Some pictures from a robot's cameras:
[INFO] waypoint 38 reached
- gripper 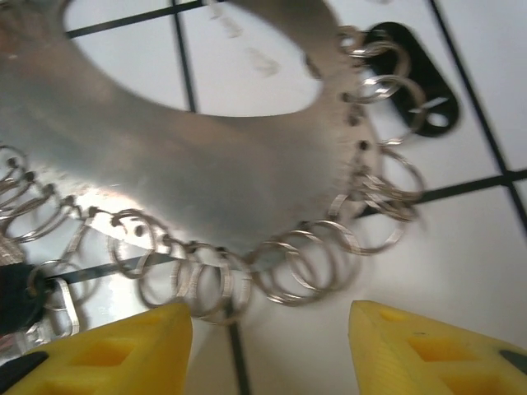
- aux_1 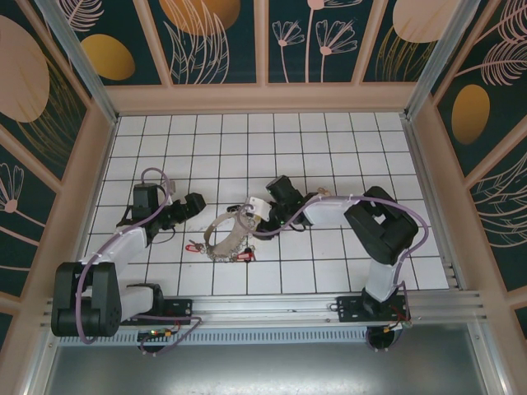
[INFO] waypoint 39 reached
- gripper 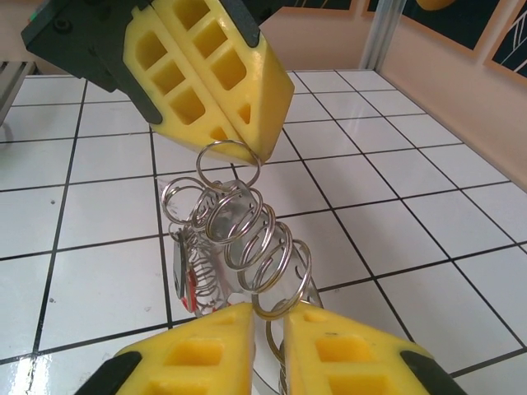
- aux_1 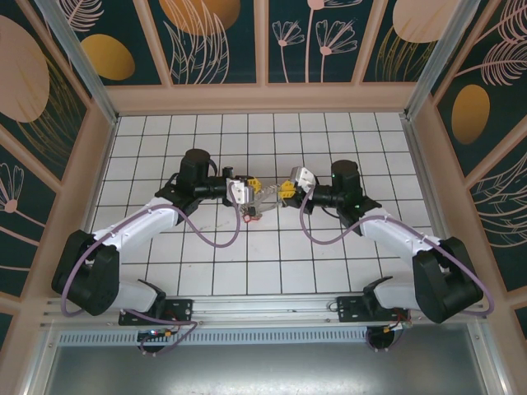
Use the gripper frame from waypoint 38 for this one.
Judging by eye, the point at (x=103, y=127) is 12.3 cm from the camera.
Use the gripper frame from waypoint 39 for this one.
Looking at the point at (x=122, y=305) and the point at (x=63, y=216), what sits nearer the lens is the point at (x=122, y=305).
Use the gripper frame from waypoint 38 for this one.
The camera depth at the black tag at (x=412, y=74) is 11.8 cm.
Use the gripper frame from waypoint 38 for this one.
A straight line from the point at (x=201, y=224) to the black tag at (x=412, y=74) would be 9.3 cm long.
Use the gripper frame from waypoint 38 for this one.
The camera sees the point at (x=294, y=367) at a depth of 9.9 cm.
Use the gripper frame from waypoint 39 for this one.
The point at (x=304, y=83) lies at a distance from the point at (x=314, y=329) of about 64.6 cm.
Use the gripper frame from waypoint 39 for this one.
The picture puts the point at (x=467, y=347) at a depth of 28.4 cm.
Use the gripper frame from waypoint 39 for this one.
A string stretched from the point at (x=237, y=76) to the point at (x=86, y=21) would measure 6.4 cm.
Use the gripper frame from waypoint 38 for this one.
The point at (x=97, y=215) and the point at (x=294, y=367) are 8.4 cm apart.
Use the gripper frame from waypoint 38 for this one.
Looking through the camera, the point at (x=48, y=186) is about 11.9 cm away.
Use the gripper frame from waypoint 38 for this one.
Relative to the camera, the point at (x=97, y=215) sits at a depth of 11.5 cm.
